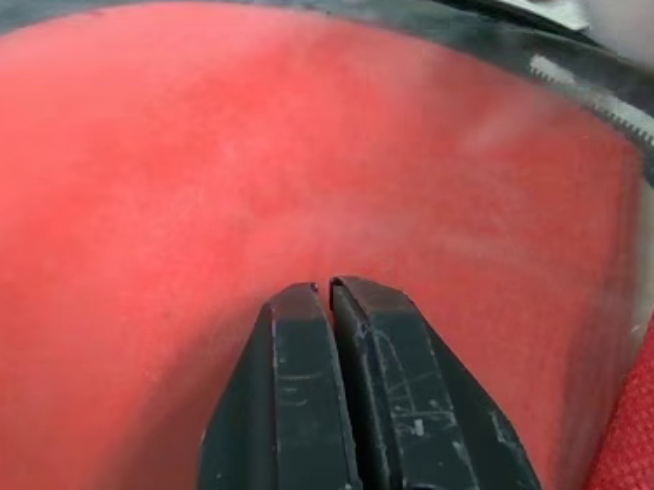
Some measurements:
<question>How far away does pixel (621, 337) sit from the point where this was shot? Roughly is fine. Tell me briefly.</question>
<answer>The z-distance from the camera to pixel (621, 337) is 12 cm.</answer>
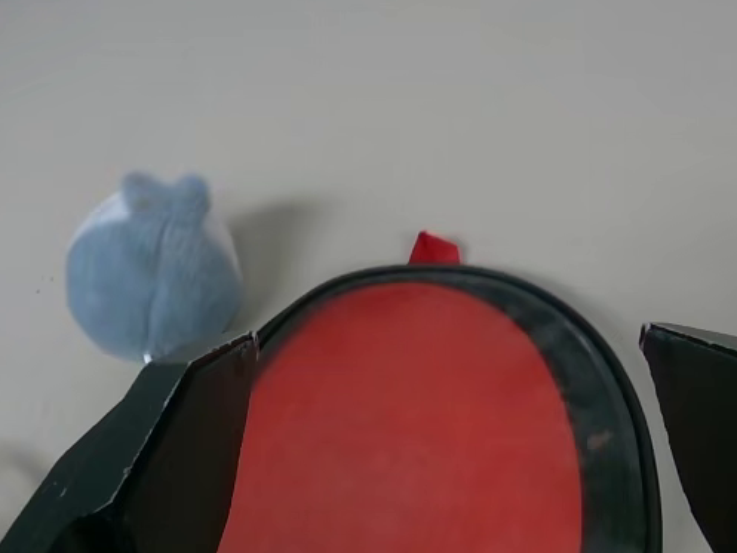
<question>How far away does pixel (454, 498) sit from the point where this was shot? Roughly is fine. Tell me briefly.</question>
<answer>The z-distance from the camera to pixel (454, 498) is 21 cm.</answer>
